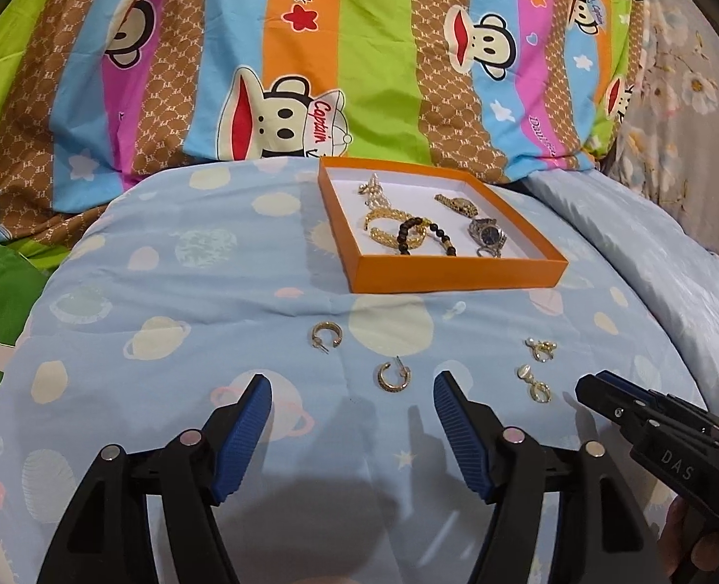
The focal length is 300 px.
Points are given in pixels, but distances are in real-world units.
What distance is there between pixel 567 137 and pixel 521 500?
2.765 ft

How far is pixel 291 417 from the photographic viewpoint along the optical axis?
13.4 cm

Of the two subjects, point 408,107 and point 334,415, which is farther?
point 408,107

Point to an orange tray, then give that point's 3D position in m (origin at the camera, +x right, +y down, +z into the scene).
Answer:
(453,276), at (0.067, -0.011, 0.208)

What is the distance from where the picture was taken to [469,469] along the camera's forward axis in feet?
0.248

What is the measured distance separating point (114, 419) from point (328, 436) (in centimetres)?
11.5

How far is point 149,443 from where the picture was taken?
0.348 feet

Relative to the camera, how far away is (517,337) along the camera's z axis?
19.4 centimetres

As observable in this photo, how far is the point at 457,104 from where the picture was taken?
465mm

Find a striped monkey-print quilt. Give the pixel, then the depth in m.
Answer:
(302, 78), 0.393 m

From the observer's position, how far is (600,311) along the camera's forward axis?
238 mm

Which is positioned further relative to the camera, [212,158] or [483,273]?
[212,158]

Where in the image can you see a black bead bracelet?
[424, 232]

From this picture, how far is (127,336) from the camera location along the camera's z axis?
146 millimetres

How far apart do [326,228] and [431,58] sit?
0.464 metres

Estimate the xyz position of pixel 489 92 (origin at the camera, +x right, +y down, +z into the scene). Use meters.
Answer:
(0.279, -0.423, 0.495)

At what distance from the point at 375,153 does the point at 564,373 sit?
420 millimetres

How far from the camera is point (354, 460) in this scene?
123 millimetres

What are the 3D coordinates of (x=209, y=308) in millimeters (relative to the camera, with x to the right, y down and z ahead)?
(-94, 10, 174)

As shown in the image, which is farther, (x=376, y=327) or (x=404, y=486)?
(x=376, y=327)
